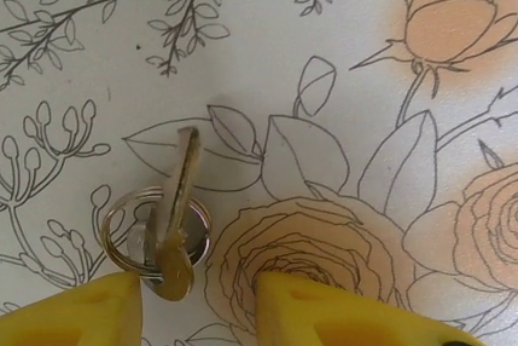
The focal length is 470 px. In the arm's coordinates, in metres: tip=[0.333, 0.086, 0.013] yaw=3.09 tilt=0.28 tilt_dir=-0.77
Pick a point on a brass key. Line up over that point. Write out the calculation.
Brass key: pixel (175, 211)
Where the gripper would land: (201, 287)
Offset right in the picture ≈ -0.004 m
Offset up in the picture ≈ 0.018 m
Picture right, in the arm's axes = (cos(yaw), sin(yaw)) = (cos(3.09), sin(3.09)) = (-0.999, 0.052)
Picture up, in the arm's axes = (-sin(yaw), cos(yaw)) = (-0.052, -0.999)
Move = offset right × picture right + offset up × picture up = -0.004 × (-0.999, 0.052) + 0.018 × (-0.052, -0.999) = (0.003, -0.018) m
New position = tip + move = (0.333, 0.086) + (0.003, -0.018) = (0.336, 0.068) m
Distance to move = √(0.003² + (-0.018)²) = 0.018 m
Lined up before moving (within 0.02 m)? 0.018 < 0.02, so yes
